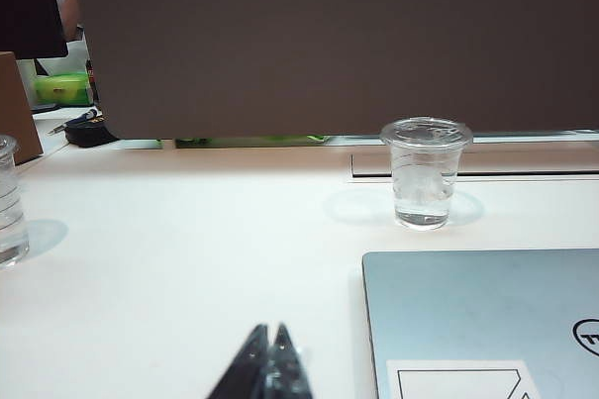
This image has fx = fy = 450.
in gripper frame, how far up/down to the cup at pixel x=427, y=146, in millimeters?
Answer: down 125 millimeters
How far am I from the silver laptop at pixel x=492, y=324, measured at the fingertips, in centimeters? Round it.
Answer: roughly 28 centimeters
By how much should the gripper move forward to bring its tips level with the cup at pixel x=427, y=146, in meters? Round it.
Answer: roughly 0.34 meters
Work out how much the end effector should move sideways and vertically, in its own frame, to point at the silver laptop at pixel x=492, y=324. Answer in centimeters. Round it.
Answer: right 14 centimeters, down 18 centimeters
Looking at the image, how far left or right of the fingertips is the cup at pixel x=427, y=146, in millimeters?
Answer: right 118 millimeters
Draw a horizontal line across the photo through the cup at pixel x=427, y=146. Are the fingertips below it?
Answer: yes
